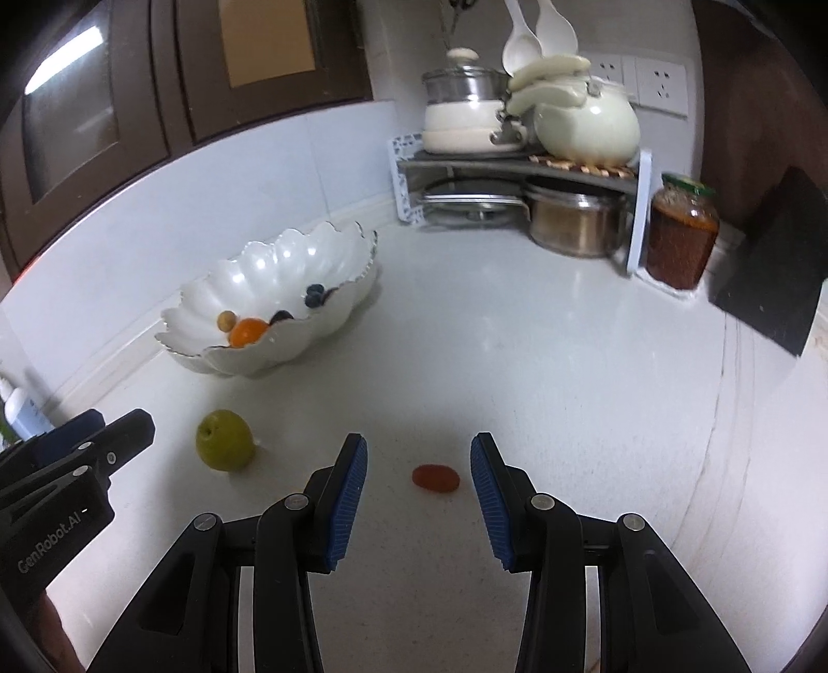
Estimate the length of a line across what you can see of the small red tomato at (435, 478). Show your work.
Real size ≈ 3.1 cm
Edges: (411, 476), (460, 480)
Size in the image = √((460 − 411)² + (480 − 476)²) = 49 px
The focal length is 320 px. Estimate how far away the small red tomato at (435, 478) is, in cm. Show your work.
Depth = focal length × real size ÷ size in the image = 320 × 3.1 ÷ 49 = 20.2 cm
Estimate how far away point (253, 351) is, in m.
0.241
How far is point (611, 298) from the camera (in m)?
0.321
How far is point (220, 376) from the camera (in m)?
0.308
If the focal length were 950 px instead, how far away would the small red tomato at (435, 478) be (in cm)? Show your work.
Depth = focal length × real size ÷ size in the image = 950 × 3.1 ÷ 49 = 60.1 cm
